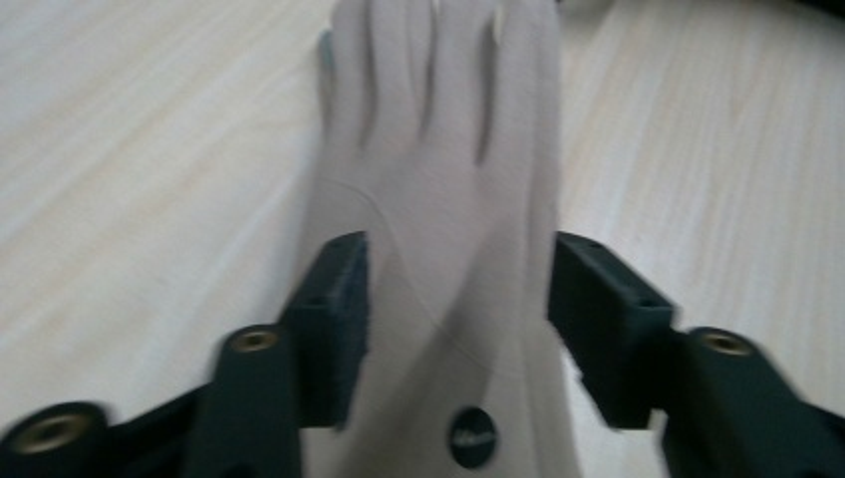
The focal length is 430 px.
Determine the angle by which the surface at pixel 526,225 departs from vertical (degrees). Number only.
82

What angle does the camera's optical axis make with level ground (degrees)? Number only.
65

